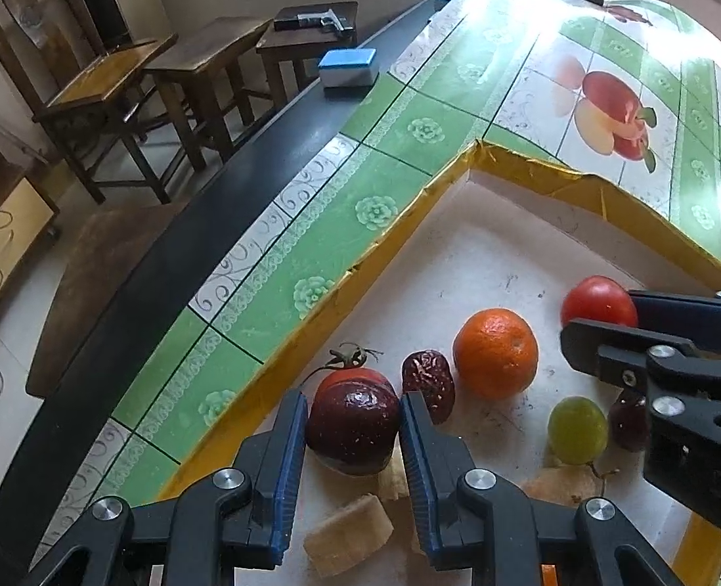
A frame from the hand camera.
The spot at (27,230) nearer to the lens than the spot at (578,140)?
no

Distance between the spot at (467,305) and the spot at (578,140) please
Tell me briefly.
approx 15.2 cm

Looking at this photo, what's the depth of the spot at (539,146)? Tell me briefly.
It's about 22.7 cm away.

depth from camera for the spot at (54,94)
Tell me briefly.
Estimated at 99.5 cm.

Give me the depth of the spot at (230,89). Tell me briefly.
Around 139.3 cm.

how far away is the spot at (628,71) from the camera in this shot
Tell me briefly.
Maybe 24.6 cm.

how about the spot at (467,305), is it farther than 30 cm from the camera
no

